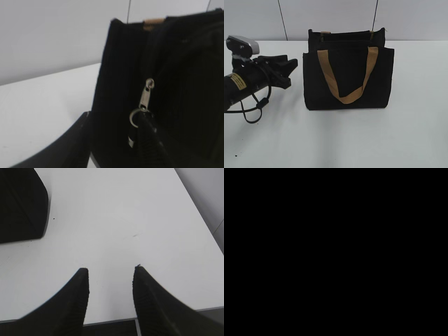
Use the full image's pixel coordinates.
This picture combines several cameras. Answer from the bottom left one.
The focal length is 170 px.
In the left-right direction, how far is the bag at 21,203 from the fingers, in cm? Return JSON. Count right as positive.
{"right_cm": -14.5}
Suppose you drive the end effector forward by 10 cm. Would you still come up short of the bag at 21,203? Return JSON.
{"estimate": true}
